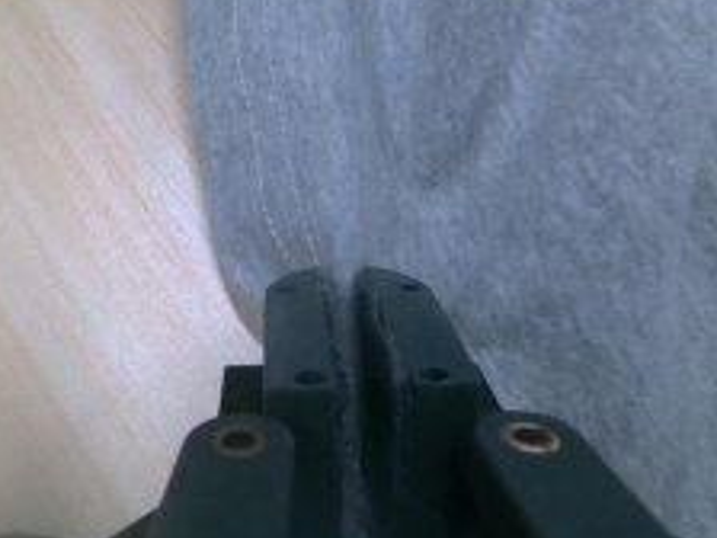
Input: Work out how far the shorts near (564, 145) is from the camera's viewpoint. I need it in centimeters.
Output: approximately 12.8 cm
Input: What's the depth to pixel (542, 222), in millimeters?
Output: approximately 116 mm
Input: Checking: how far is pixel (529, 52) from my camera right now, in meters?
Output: approximately 0.141 m
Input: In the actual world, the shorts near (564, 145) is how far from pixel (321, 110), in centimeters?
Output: approximately 4.3 cm
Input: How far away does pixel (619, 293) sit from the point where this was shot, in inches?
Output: approximately 4.2 in
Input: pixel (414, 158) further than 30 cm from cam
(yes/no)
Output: no
